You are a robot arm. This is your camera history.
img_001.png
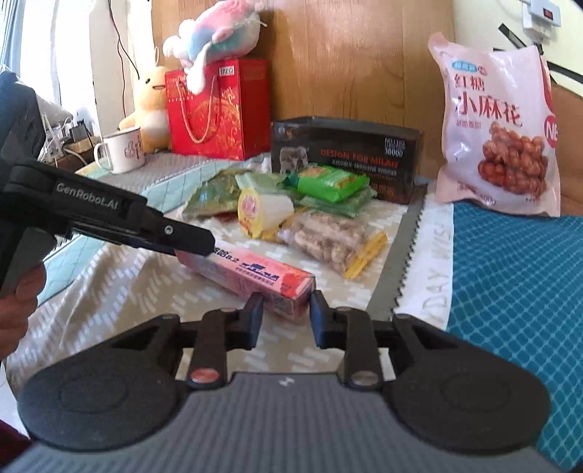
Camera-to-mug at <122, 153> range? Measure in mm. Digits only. 463
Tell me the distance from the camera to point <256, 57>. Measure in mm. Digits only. 478
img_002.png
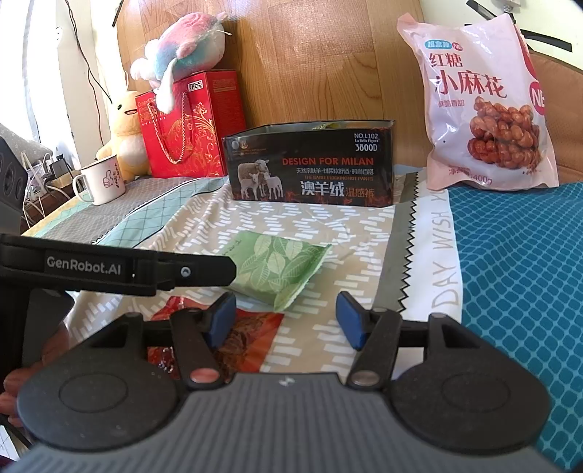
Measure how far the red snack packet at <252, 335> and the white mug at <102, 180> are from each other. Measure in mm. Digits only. 480
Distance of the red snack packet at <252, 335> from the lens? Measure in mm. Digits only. 154
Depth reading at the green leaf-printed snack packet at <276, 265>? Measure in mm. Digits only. 179
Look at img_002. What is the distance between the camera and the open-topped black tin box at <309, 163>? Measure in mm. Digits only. 285
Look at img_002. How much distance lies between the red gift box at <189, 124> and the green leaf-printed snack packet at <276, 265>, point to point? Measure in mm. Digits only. 389
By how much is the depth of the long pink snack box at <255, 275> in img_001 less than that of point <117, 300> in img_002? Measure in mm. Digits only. 55
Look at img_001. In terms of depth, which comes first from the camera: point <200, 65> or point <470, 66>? point <470, 66>
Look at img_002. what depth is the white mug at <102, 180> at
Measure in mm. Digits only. 443
